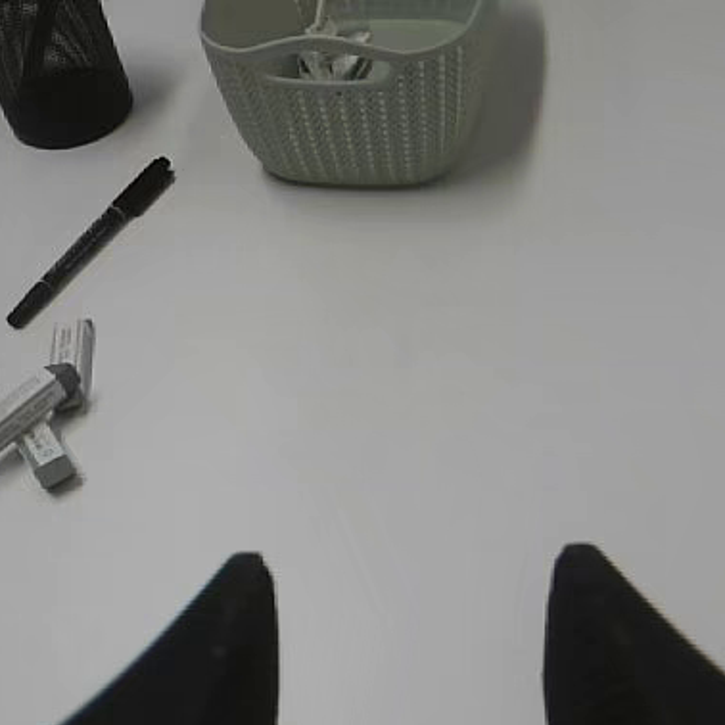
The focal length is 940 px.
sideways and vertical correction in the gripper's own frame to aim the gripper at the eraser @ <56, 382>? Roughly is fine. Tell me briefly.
Move 0.16 m to the left and 0.09 m down.
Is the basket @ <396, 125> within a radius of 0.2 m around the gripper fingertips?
no
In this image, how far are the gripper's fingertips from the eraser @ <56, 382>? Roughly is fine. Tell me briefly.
It's 0.36 m.
